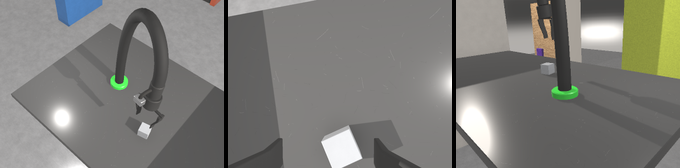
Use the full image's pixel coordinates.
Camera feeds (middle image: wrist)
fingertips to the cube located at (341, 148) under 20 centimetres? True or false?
True.
